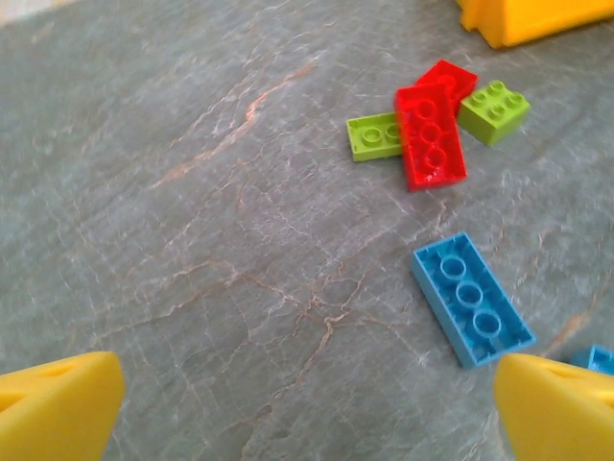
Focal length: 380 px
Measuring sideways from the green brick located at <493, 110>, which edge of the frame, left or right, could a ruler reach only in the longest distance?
Left.
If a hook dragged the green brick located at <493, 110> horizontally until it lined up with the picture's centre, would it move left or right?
Left.
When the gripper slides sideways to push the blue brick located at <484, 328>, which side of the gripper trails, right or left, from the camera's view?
Left.
